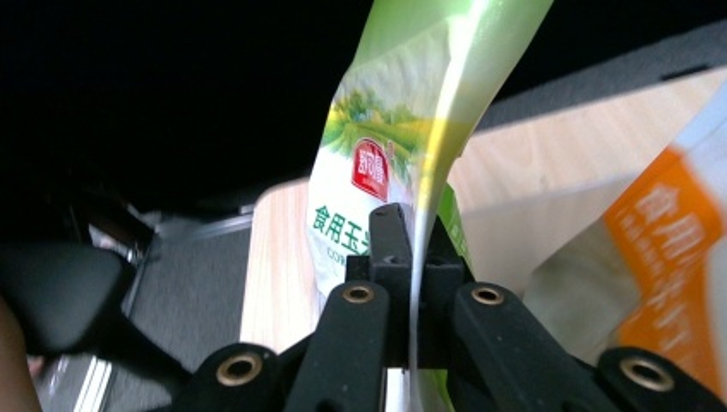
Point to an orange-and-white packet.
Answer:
[676,249]

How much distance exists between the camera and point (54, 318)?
27.5cm

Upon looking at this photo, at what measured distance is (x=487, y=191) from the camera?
29.8 cm

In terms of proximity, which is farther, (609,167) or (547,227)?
(609,167)

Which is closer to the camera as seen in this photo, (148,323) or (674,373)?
(674,373)

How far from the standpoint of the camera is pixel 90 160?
94.2cm

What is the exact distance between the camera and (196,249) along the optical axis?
120.7 centimetres

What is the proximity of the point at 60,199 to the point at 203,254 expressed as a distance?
0.395 meters

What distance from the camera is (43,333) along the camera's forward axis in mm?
271

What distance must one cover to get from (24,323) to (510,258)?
0.354 m

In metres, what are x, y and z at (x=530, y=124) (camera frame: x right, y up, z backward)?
(0.145, 0.071, -0.323)

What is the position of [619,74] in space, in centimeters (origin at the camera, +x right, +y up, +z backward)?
(73.4, 37.5, -105.8)

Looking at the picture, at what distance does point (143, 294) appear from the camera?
3.800 ft

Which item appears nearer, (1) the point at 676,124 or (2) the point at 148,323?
(1) the point at 676,124

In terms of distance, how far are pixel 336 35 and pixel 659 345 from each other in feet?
2.439

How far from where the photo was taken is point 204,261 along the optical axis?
116.9 cm

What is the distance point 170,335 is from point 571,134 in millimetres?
1117

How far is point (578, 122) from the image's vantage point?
1.017ft
